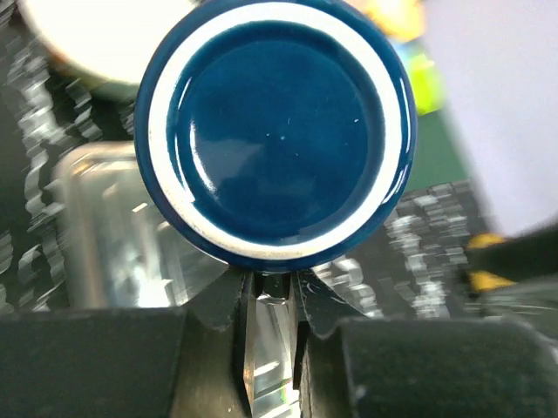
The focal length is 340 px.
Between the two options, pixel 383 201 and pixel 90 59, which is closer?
pixel 383 201

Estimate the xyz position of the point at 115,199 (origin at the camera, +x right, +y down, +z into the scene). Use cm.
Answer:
(-16.5, -1.2, 33.8)

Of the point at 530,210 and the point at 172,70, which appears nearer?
the point at 172,70

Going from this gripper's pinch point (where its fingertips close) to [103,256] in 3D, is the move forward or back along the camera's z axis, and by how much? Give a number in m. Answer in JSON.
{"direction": "forward", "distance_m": 0.167}

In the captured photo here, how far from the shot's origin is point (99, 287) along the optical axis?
30.7 centimetres

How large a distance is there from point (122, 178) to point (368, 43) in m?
0.320

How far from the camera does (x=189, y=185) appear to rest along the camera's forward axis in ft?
0.319

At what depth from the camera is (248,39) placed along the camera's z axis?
0.091 metres

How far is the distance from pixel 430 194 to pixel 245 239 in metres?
0.576

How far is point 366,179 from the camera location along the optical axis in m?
0.096

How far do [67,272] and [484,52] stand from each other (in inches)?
31.99

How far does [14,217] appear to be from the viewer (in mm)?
293

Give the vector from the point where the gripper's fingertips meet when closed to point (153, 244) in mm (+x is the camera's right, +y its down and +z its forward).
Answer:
(-127, 13, 194)

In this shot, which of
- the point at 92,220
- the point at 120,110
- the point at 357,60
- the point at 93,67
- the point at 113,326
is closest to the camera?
the point at 113,326

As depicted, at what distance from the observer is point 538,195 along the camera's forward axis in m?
0.648

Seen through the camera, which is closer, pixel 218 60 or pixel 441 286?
pixel 218 60

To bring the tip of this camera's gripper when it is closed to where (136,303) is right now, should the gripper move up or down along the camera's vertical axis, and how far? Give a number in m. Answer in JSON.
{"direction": "down", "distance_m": 0.067}

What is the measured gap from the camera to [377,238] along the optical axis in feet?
1.653

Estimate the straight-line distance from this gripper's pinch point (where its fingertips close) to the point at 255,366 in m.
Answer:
0.251

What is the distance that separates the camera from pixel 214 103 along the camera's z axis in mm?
95

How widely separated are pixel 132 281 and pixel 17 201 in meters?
0.122

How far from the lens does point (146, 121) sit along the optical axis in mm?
92

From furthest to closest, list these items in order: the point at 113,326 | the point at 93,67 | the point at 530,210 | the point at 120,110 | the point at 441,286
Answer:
the point at 530,210, the point at 441,286, the point at 120,110, the point at 93,67, the point at 113,326

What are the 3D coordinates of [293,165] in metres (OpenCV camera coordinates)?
(0.004, -0.013, 0.097)

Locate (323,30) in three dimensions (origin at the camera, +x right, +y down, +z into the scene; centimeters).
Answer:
(1.1, -4.7, 8.8)
